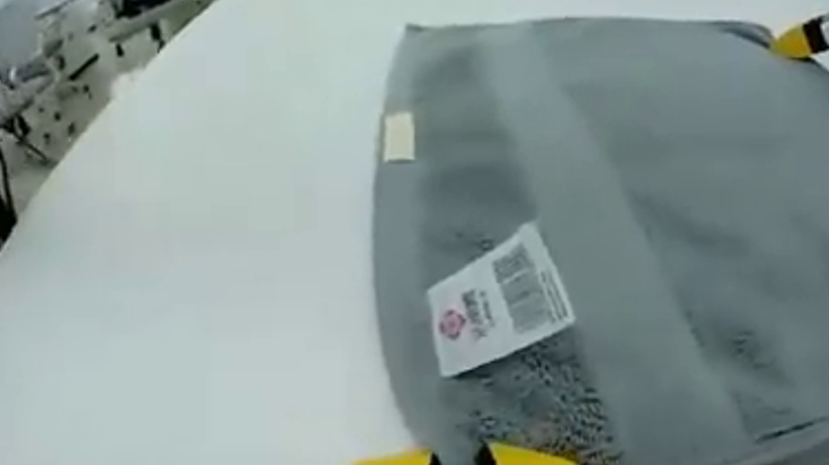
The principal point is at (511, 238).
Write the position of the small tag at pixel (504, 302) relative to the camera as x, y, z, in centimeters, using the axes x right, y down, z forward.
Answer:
[0.6, 2.1, 15.1]
